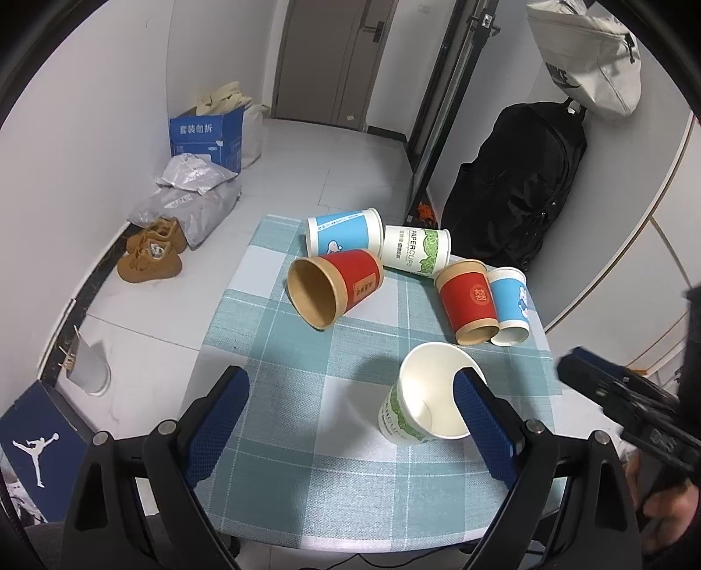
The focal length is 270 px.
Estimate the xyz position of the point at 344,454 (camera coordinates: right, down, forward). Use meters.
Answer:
(-0.004, 0.129, 0.197)

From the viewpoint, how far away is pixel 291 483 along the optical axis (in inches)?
6.77

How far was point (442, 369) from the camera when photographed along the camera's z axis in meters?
0.199

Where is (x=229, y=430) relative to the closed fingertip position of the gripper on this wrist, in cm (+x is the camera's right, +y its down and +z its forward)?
(-4.4, 1.4, -4.6)

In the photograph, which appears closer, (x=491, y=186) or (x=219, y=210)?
(x=491, y=186)

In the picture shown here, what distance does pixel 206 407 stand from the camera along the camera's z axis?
7.6 cm

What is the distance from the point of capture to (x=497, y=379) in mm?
273

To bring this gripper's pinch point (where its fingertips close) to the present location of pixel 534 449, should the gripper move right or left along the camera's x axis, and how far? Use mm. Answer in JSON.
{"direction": "right", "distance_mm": 54}

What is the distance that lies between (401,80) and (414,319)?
91.51 inches

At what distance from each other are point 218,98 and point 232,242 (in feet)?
2.627

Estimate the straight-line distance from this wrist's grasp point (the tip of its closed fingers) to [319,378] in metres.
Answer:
0.117

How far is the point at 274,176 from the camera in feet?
4.189

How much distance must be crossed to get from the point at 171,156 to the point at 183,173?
0.195 meters

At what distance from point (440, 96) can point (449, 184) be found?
2.869 feet

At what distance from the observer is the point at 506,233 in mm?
466

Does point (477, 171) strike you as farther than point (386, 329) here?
Yes

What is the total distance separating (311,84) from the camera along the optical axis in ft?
5.785

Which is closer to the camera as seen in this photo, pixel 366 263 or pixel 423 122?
pixel 366 263

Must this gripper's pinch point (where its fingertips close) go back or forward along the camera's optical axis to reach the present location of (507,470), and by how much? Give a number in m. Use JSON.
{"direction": "back", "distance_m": 0.072}

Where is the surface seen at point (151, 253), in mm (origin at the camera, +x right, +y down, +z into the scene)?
(-629, -143, 682)

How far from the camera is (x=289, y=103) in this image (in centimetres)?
190.8

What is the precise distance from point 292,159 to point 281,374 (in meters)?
1.541

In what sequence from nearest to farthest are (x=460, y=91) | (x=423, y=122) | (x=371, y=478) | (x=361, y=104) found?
(x=371, y=478), (x=460, y=91), (x=423, y=122), (x=361, y=104)

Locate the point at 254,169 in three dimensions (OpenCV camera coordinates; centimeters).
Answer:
(-52.3, -70.8, 129.8)

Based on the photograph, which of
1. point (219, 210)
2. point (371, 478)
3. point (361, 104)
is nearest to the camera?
point (371, 478)

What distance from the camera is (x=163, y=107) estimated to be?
69.8 cm

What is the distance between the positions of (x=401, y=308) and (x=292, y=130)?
2.073 m
